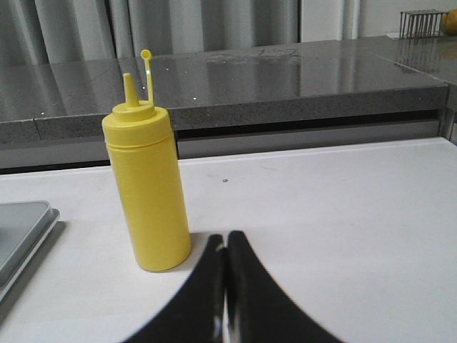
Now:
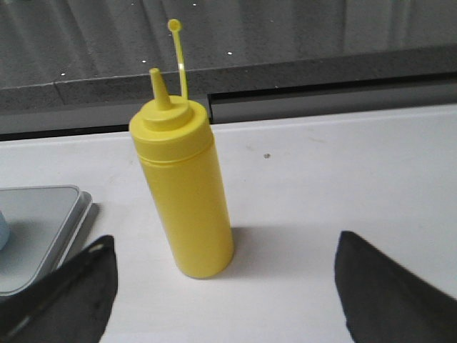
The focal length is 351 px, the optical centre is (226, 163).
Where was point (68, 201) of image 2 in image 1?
[37, 211]
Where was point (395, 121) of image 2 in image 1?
[335, 155]
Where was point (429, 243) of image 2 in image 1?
[360, 238]
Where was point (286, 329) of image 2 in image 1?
hidden
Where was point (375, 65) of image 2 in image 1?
[314, 107]
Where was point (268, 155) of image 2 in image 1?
[226, 180]
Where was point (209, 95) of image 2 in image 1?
[175, 132]
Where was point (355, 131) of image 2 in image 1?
[302, 162]
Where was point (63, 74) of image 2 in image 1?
[43, 113]
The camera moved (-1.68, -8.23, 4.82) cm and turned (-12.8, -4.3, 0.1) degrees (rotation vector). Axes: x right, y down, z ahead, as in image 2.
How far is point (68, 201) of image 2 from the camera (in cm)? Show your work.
Match in image 1: (37, 211)
Lens distortion: small
Corrected for the turn = (37, 211) rotated by (12.8, 4.3, -0.1) degrees = (71, 132)
Disparity in y = 132 - 201 = -69 px
Pixels from centre = 132 - 163 = -31 px
Depth = (focal length × move down - pixels from centre × move ahead) / disparity = (351 × (-8.23) - (-31) × 4.82) / (-69) = (-2888.73 - (-149.42)) / (-69) = -2739.31 / (-69) = 39.7 cm
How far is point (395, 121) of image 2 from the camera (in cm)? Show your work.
Match in image 1: (335, 155)
Lens distortion: small
Corrected for the turn = (335, 155) rotated by (12.8, 4.3, -0.1) degrees = (369, 73)
Disparity in y = 73 - 121 = -48 px
Pixels from centre = 73 - 163 = -90 px
Depth = (focal length × move down - pixels from centre × move ahead) / disparity = (351 × (-8.23) - (-90) × 4.82) / (-48) = (-2888.73 - (-433.8)) / (-48) = -2454.93 / (-48) = 51.1 cm
